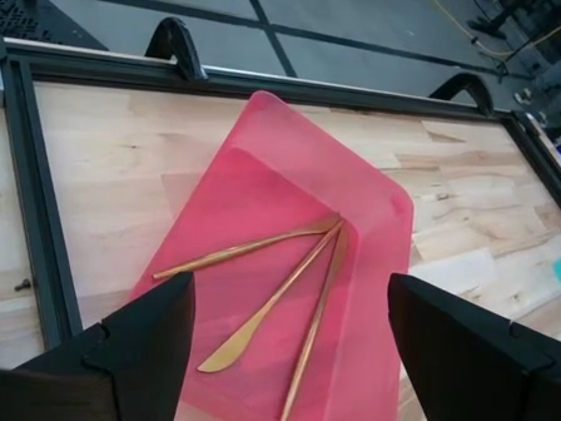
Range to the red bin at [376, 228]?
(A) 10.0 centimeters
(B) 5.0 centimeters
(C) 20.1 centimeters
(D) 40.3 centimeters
(D) 40.3 centimeters
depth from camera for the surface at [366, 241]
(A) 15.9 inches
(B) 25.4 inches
(A) 15.9 inches
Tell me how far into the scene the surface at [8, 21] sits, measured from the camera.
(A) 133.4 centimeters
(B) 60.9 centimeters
(B) 60.9 centimeters
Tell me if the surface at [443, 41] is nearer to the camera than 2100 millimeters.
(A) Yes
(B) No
(B) No
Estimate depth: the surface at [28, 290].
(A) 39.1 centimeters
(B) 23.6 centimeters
(B) 23.6 centimeters
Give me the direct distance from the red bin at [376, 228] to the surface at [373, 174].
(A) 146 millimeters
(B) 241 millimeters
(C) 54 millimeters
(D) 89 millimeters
(C) 54 millimeters
